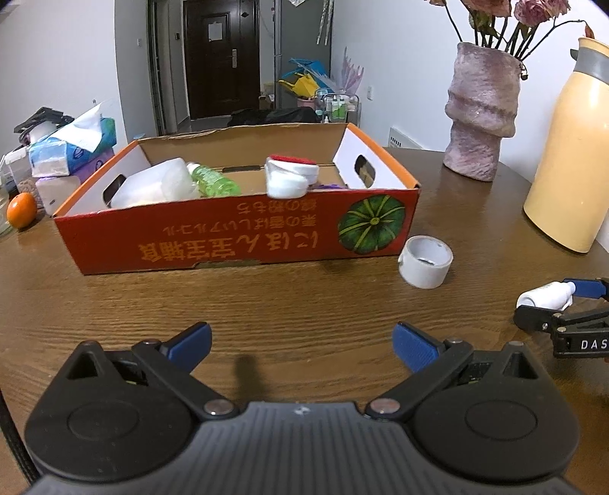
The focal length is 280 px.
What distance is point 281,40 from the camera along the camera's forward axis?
2152 millimetres

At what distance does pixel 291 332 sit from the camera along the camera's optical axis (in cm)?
18.9

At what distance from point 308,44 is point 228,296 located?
2873mm

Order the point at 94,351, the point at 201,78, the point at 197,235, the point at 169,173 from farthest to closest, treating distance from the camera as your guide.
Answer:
the point at 201,78 → the point at 169,173 → the point at 197,235 → the point at 94,351

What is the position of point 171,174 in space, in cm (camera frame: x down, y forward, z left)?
(-8.3, 26.8, 13.9)

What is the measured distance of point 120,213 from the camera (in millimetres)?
187

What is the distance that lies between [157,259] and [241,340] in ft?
0.352

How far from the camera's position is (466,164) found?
1.373 feet

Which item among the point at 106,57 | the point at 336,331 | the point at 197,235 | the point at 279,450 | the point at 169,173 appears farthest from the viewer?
the point at 106,57

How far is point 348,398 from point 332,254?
125 mm

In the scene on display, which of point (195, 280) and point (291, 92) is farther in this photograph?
point (291, 92)

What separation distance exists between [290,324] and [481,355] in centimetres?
13.4

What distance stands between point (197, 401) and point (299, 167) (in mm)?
240

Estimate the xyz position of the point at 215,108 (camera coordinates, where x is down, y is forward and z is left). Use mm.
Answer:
(-2311, 3945, 1399)

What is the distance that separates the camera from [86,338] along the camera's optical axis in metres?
0.170

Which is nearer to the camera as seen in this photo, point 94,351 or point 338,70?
point 94,351

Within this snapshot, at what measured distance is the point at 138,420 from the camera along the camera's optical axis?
0.047 m

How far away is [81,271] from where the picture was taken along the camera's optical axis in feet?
0.720

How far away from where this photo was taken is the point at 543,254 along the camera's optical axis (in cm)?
26.4

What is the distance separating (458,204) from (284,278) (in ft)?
0.892

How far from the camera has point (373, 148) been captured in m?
0.302

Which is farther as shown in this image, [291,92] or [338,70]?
[291,92]

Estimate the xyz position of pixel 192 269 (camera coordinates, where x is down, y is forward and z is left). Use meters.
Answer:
(0.013, 0.238, 0.098)
